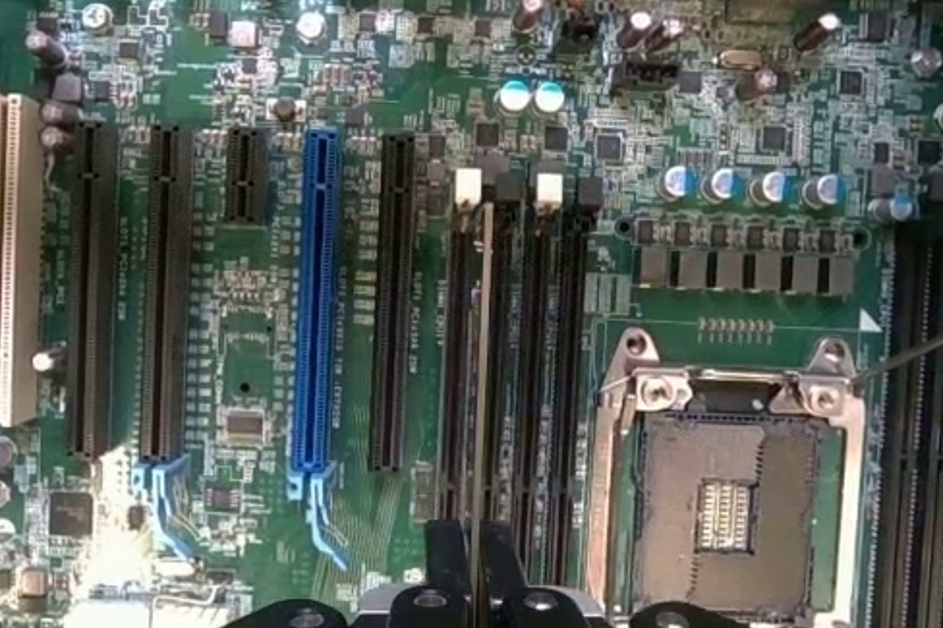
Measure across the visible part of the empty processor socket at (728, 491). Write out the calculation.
Physical size ~ 7.7 cm
Edges: (590, 483), (860, 499)
Size in the image = sqrt((860 - 590)**2 + (499 - 483)**2) = 270 px
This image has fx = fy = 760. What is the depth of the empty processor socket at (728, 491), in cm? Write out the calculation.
Distance from the camera = focal length * physical size / size in the image = 760 * 7.7 / 270 = 21.7 cm
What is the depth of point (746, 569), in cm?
21.1
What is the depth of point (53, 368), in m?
0.202
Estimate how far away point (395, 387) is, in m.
0.207
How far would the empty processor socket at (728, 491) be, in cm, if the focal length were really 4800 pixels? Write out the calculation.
Distance from the camera = focal length * physical size / size in the image = 4800 * 7.7 / 270 = 136.9 cm
